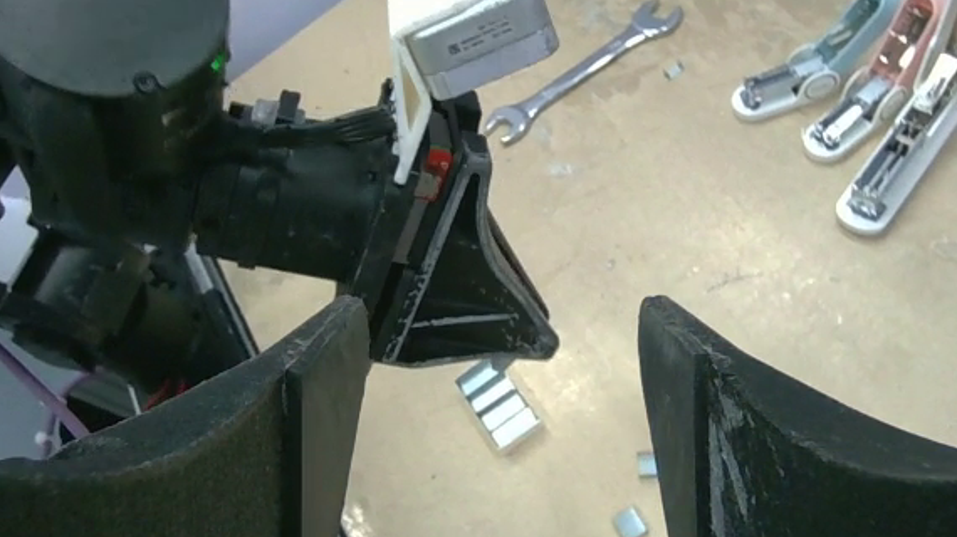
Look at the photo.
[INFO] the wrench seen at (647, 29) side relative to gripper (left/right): right
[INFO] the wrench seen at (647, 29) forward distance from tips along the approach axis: 0.382 meters
